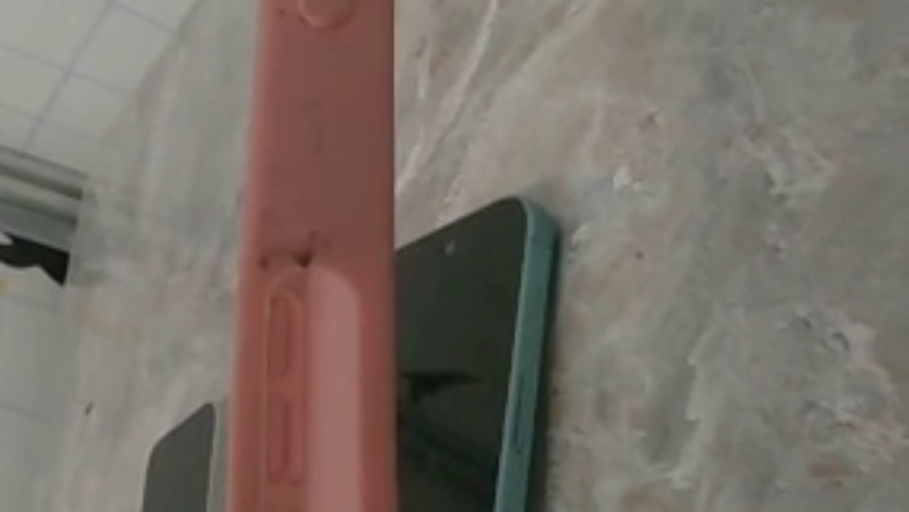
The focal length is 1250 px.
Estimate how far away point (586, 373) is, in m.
0.26
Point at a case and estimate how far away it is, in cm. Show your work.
Position in the image: (316, 201)
Opposite edges: (234, 352), (396, 353)
Span in the image = √((396 − 234)² + (353 − 352)²) = 162 px
Actual span ≈ 1.1 cm
Distance = focal length × actual span / span in the image = 1250 × 1.1 / 162 = 8.5 cm
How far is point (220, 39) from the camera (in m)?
0.60
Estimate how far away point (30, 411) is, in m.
0.82
